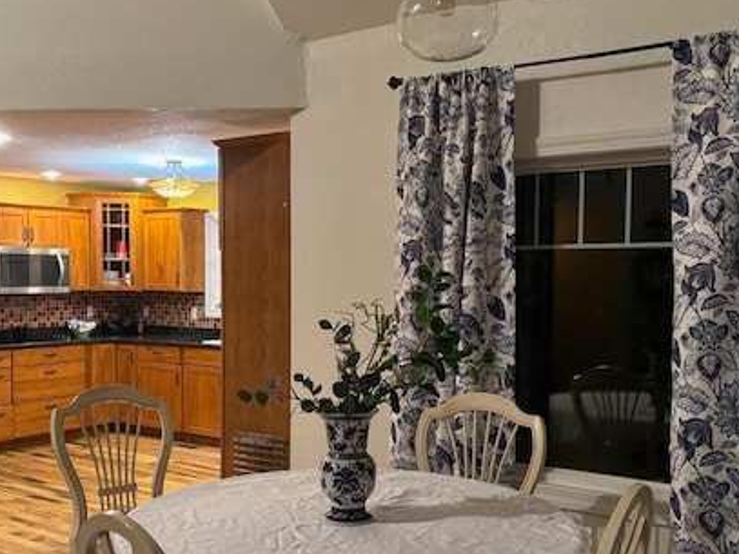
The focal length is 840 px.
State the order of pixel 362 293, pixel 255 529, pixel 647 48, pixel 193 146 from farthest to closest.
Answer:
pixel 193 146 > pixel 362 293 > pixel 647 48 > pixel 255 529

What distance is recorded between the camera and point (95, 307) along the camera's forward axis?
311 inches

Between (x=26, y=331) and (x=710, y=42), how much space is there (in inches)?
246

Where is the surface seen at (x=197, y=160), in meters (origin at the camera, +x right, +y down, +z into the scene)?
(-1.26, -0.85, 6.11)

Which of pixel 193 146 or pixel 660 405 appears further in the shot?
pixel 193 146

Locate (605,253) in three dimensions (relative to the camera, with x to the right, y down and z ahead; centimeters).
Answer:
(95, -9, 344)

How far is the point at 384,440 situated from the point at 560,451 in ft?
2.56

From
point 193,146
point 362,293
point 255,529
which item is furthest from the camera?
point 193,146

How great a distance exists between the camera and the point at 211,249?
7502 millimetres

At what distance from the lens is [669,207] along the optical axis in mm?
3264

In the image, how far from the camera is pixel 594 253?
347 centimetres

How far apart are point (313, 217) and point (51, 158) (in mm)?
2851

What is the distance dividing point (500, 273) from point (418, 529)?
1440mm

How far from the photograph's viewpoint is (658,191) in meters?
3.28

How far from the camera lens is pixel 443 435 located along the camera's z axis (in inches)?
133

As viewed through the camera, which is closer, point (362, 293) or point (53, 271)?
point (362, 293)

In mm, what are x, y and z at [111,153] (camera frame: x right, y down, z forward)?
(-1743, -833, 5640)

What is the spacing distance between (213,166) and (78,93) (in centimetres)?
254

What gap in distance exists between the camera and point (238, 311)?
448 cm

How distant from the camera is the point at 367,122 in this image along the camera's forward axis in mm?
3840

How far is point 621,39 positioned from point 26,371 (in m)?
5.44

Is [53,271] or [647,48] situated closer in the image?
[647,48]

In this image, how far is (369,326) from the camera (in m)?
3.84
